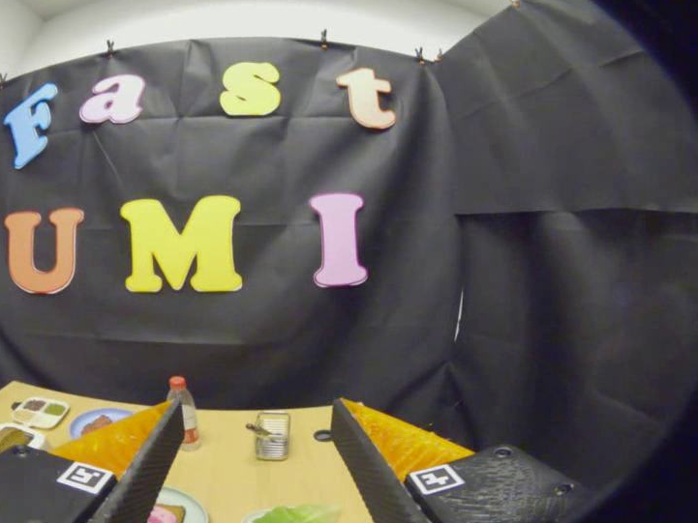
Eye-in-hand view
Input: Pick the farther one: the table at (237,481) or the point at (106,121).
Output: My answer is the point at (106,121).
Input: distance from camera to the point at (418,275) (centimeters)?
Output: Looks like 98.6 cm.
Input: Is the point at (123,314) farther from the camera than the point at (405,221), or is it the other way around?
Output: The point at (405,221), I'd say.
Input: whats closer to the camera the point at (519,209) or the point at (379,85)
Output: That would be the point at (519,209).
